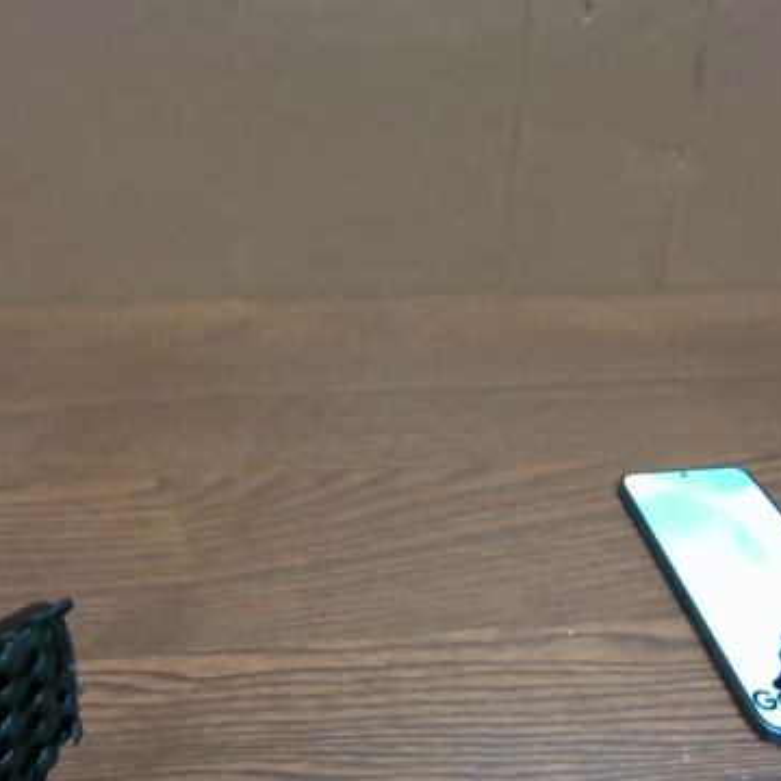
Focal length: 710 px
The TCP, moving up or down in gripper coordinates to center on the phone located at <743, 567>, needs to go 5.8 in down.
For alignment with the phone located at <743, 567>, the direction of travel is right.
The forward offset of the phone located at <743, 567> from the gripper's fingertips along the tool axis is 7.5 in.
